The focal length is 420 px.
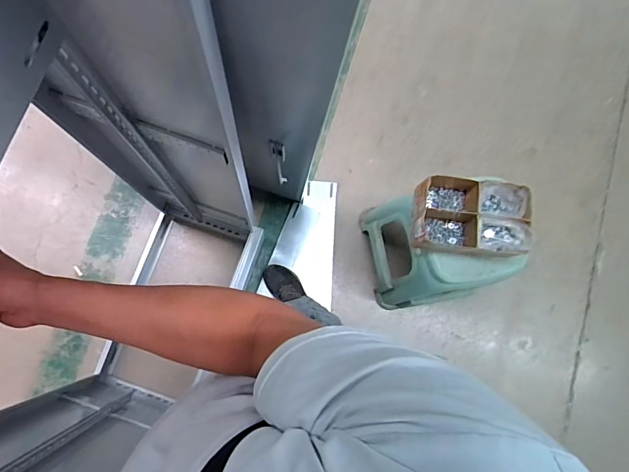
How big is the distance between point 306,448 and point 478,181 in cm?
98.5

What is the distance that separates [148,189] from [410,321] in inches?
41.08

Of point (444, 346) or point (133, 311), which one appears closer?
point (133, 311)

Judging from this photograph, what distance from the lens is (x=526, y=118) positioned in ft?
5.633

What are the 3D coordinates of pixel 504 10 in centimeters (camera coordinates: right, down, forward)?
(79.3, -94.7, 180.7)

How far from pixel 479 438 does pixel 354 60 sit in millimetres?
1738

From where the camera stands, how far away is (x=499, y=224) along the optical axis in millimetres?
1102

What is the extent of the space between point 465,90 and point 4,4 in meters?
1.669

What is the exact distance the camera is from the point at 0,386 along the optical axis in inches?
55.80

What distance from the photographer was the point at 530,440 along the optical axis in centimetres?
19.0

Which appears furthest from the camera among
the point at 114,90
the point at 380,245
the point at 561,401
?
the point at 561,401

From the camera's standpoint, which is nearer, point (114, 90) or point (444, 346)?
point (114, 90)

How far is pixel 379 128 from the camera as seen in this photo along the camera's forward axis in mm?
1660

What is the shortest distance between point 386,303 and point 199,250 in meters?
0.727

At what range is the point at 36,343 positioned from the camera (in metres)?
1.460

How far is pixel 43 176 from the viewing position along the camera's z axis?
149.7cm

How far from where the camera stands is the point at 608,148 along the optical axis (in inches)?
67.52

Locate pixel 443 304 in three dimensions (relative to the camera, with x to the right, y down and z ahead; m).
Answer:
(0.465, 0.250, 1.548)

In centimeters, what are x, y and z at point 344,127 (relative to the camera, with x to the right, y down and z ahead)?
(11.5, -42.5, 164.5)

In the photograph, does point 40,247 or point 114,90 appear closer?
point 114,90

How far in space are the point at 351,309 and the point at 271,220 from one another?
0.474m

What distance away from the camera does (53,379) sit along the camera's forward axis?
1407 millimetres

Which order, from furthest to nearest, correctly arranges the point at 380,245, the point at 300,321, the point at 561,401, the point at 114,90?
1. the point at 561,401
2. the point at 380,245
3. the point at 114,90
4. the point at 300,321
